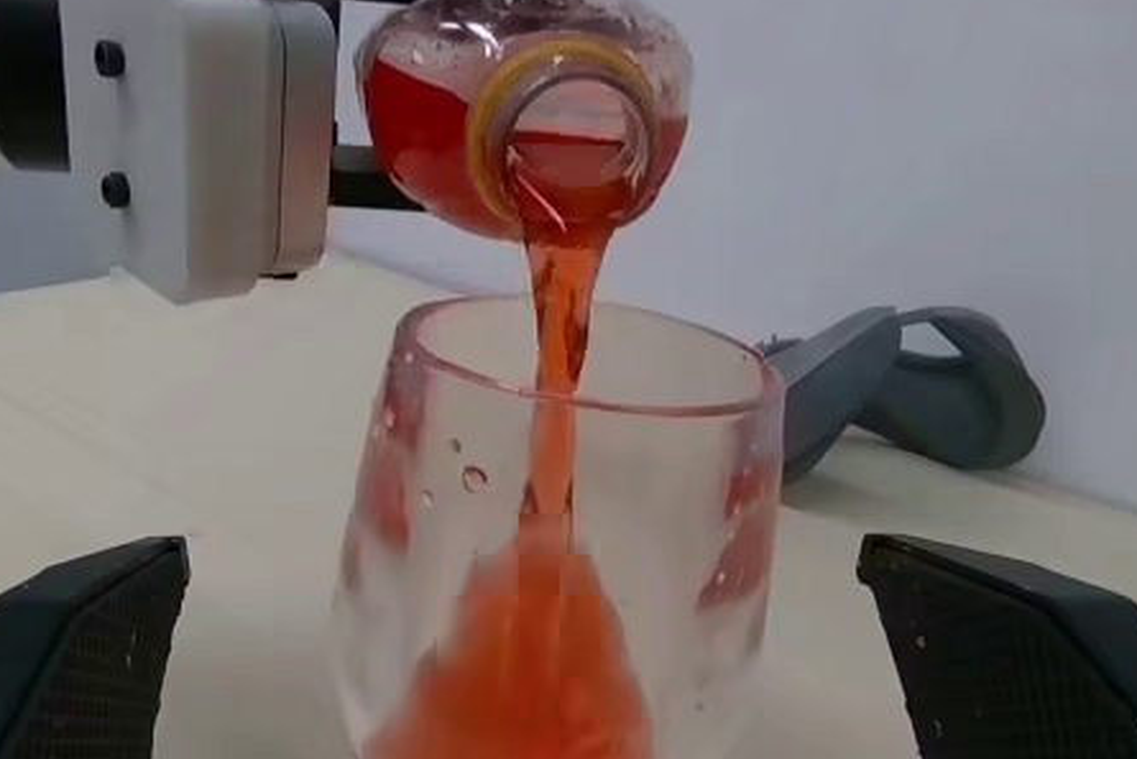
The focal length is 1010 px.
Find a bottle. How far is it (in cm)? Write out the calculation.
Position in the image: (525, 100)
Edge pixels: (364, 107), (688, 107)
Apparent size = 688 - 364 = 324 px
Real size ≈ 5.3 cm
Depth = focal length * real size / apparent size = 1010 * 5.3 / 324 = 16.5 cm
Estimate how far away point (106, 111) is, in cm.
16.1
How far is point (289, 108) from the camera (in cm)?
16.1
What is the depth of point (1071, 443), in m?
0.55
